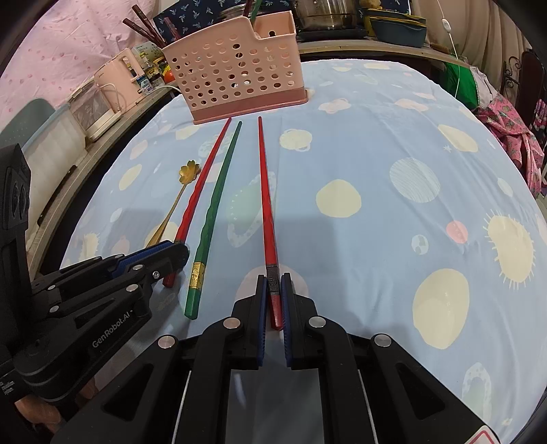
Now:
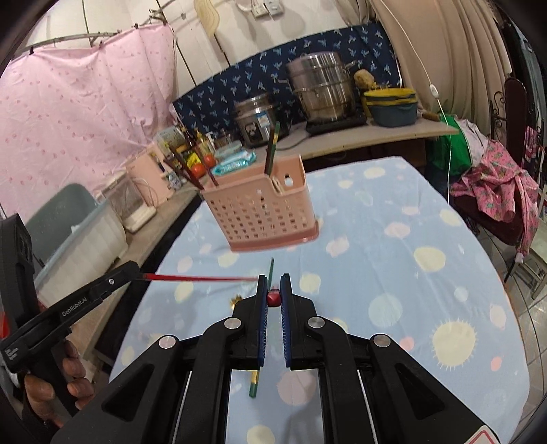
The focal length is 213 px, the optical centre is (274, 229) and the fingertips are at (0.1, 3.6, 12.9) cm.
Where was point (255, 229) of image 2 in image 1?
[225, 87]
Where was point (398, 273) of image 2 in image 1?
[423, 140]
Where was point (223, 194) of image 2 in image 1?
[187, 44]
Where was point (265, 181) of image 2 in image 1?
[241, 22]
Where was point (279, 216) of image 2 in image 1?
[258, 68]
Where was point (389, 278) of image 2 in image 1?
[411, 143]
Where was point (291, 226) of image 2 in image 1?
[273, 83]
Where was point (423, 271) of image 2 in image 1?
[454, 147]
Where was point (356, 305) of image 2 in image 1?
[370, 168]
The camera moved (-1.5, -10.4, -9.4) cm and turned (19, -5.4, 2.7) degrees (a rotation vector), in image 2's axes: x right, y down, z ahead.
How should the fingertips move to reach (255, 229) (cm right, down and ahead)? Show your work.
Same point in image 1: (225, 87)
Lens distortion: too large to triangulate
Depth by eye ≈ 39.2 cm
Right of the camera = (x − centre x) × depth / focal length = (255 − 274) × 39.2 / 213 = -3.5 cm
Down from the camera = (y − centre y) × depth / focal length = (229 − 229) × 39.2 / 213 = 0.0 cm
Offset = (right, down, depth) − fingertips = (-3.5, 0.0, 39.2) − (0.1, 3.6, 12.9) = (-3.6, -3.6, 26.3) cm
Would closing now pinch that exact spot? no
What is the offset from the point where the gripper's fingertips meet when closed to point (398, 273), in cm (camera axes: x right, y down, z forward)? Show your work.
Same point in image 1: (423, 140)
Lens distortion: too large to triangulate
Depth by eye ≈ 26.3 cm
Right of the camera ≈ 17.8 cm
Down from the camera ≈ 6.2 cm
Offset = (right, down, depth) − fingertips = (17.8, 6.2, 26.3) − (0.1, 3.6, 12.9) = (17.7, 2.6, 13.4) cm
Would closing now pinch that exact spot? no
